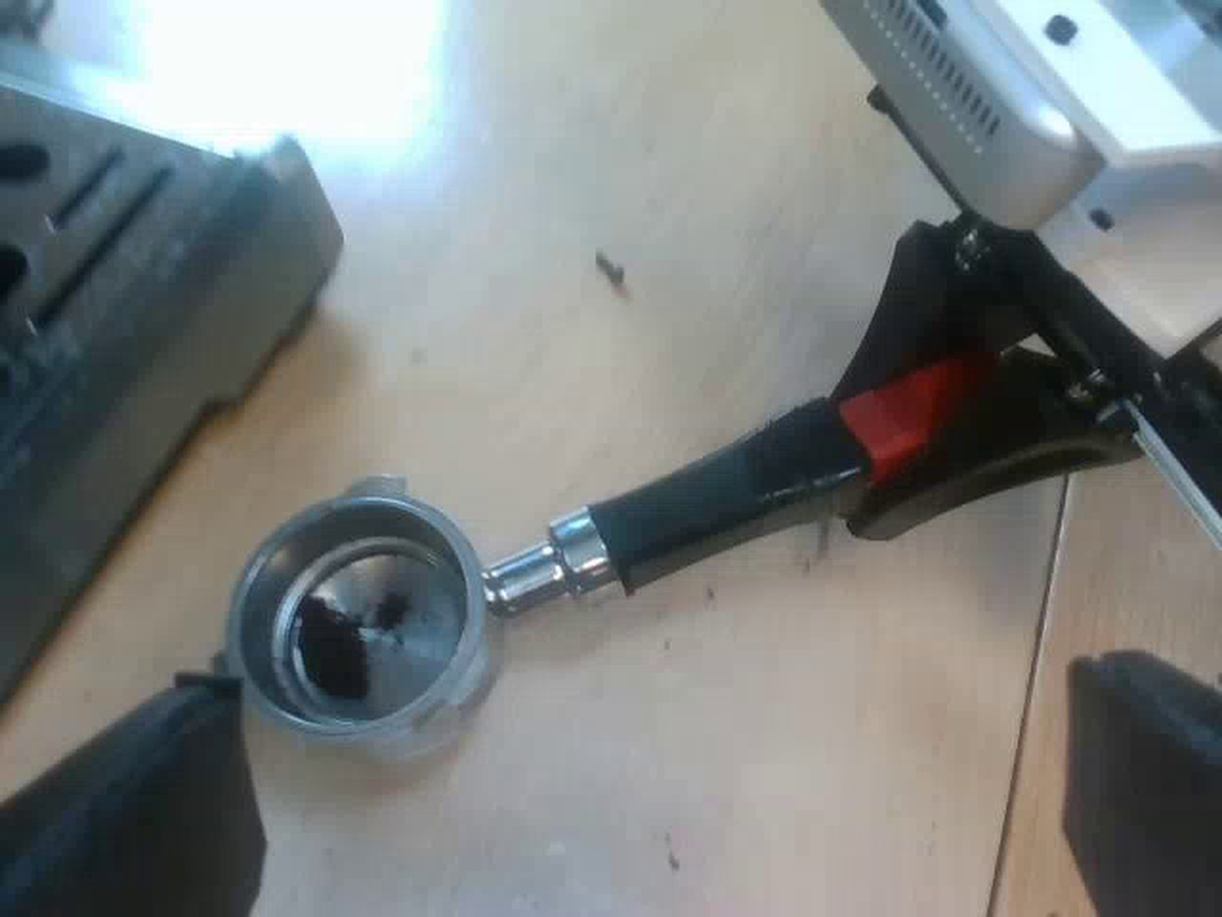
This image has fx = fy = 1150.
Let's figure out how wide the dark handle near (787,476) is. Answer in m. About 0.024 meters.
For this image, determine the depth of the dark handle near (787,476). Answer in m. It's roughly 0.293 meters from the lens.
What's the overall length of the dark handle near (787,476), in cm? Maybe 7.0 centimeters.
